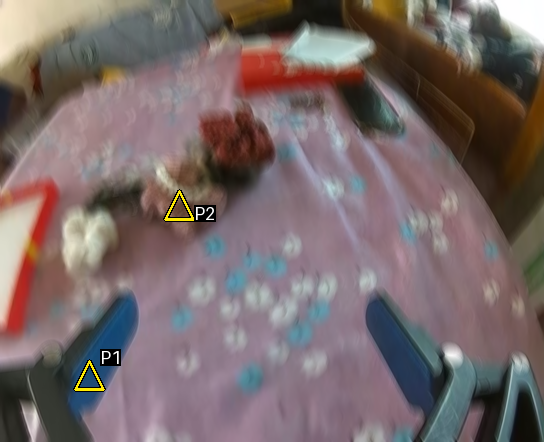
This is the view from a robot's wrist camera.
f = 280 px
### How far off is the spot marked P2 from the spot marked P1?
about 23 centimetres

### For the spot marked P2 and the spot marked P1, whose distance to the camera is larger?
the spot marked P2

